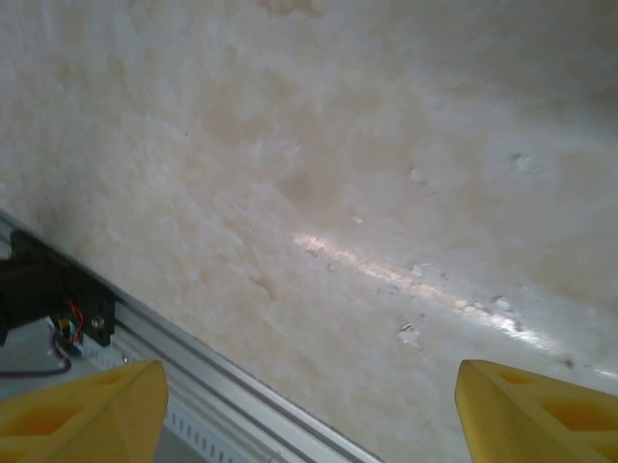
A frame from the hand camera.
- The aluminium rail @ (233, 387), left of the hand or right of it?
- Left, no doubt.
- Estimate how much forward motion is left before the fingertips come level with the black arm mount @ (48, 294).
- I'd say 272 mm.
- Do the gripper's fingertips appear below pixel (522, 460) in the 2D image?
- No.
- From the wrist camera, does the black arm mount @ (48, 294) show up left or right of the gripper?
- Left, judging by the image.
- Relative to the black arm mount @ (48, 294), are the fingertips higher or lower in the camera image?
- The fingertips are lower in the camera image.
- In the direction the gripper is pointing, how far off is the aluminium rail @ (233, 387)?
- Around 169 mm forward.
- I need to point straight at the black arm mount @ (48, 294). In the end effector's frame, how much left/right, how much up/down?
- You'd move 282 mm left and 163 mm down.
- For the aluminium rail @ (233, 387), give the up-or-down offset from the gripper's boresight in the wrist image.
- Should be 188 mm down.
